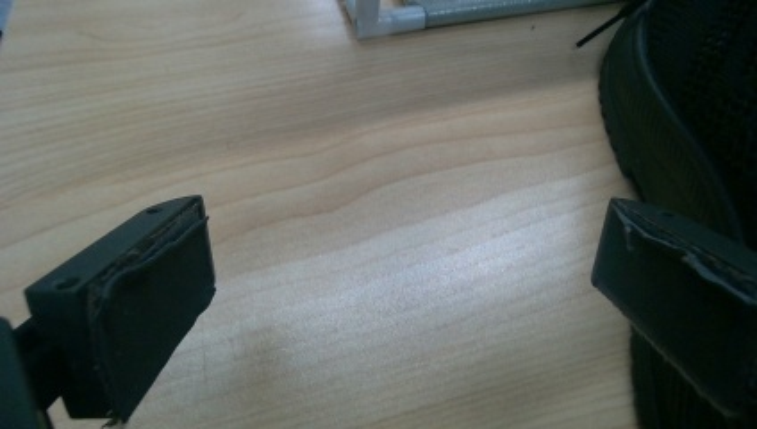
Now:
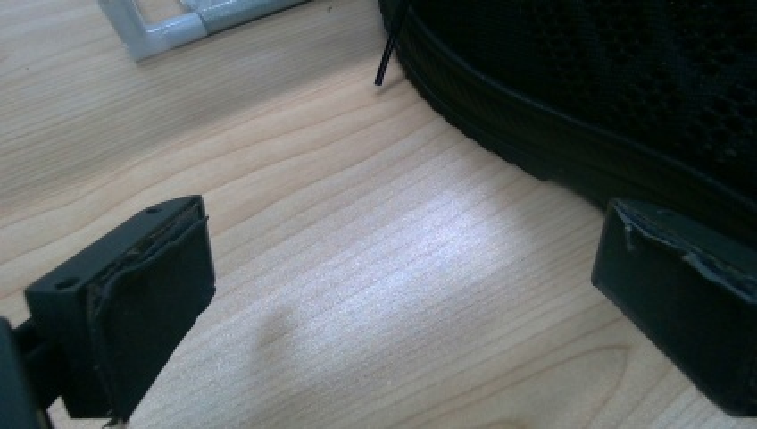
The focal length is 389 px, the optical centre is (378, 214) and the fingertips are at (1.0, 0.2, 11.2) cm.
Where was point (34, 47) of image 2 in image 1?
[267, 10]
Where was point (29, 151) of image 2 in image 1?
[268, 100]
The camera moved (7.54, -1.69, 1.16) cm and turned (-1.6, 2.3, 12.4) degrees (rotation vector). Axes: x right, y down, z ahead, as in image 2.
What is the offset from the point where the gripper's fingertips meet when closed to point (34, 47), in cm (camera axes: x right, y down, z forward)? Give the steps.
Match in image 1: (267, 10)
Lens distortion: small
Without the rotation = (267, 10) rotated by (1.6, -2.3, -12.4) degrees = (204, 24)
Parallax in x = 204 - 34 = 170 px
Pixels from centre = 204 - 378 = -174 px
Depth = (focal length · move right - pixels from centre · move ahead) / parallax = (389 · 7.54 - (-174) · 1.16) / 170 = (2933.06 - (-201.84)) / 170 = 3134.9 / 170 = 18.4 cm
Right of the camera ≈ -16.4 cm
Down from the camera ≈ -8.0 cm
From the fingertips = (right, down, depth) - fingertips = (-16.4, -8.0, 18.4) - (1.0, 0.2, 11.2) = (-17.4, -8.2, 7.2) cm
Would the fingertips close on that exact spot? no
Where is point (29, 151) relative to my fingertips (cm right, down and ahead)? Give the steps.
Match in image 1: (268, 100)
Lens distortion: small
Without the rotation = (268, 100) rotated by (1.6, -2.3, -12.4) degrees = (226, 115)
Parallax in x = 226 - 29 = 197 px
Pixels from centre = 226 - 378 = -152 px
Depth = (focal length · move right - pixels from centre · move ahead) / parallax = (389 · 7.54 - (-152) · 1.16) / 197 = (2933.06 - (-176.32)) / 197 = 3109.38 / 197 = 15.8 cm
Right of the camera ≈ -14.4 cm
Down from the camera ≈ -2.6 cm
From the fingertips = (right, down, depth) - fingertips = (-14.4, -2.6, 15.8) - (1.0, 0.2, 11.2) = (-15.4, -2.8, 4.6) cm
Would the fingertips close on that exact spot? no
